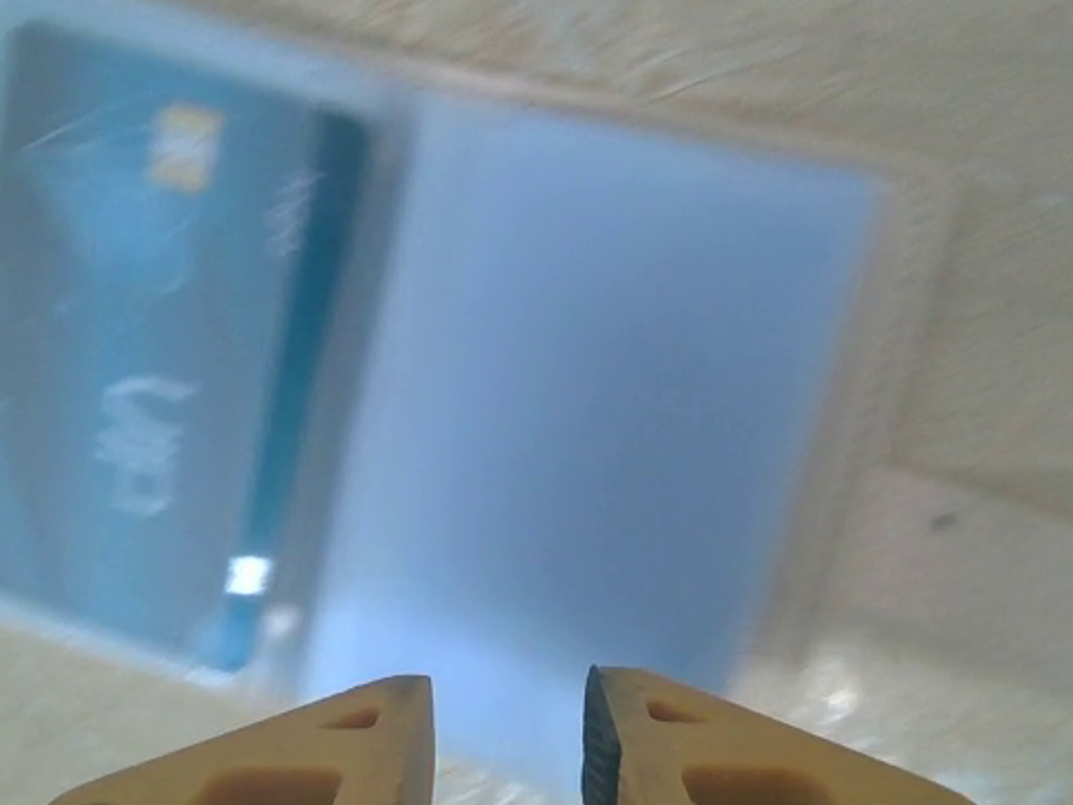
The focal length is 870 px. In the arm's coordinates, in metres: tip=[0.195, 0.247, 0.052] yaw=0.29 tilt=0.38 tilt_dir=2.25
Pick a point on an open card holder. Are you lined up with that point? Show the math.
Open card holder: pixel (625, 407)
Where the gripper would land: (556, 592)
Offset right in the picture: about 0.010 m
Offset up in the picture: about 0.028 m
Picture right, in the arm's axes = (cos(yaw), sin(yaw)) = (cos(0.29), sin(0.29)) = (0.958, 0.286)
Picture up, in the arm's axes = (-sin(yaw), cos(yaw)) = (-0.286, 0.958)
Move = offset right * picture right + offset up * picture up = 0.010 * (0.958, 0.286) + 0.028 * (-0.286, 0.958) = (0.002, 0.030) m
Goal = tip + move = (0.195, 0.247) + (0.002, 0.030) = (0.197, 0.277) m
Distance to move = sqrt(0.002^2 + 0.030^2) = 0.030 m
Lined up (within 0.02 m)? 0.030 >= 0.02, so no
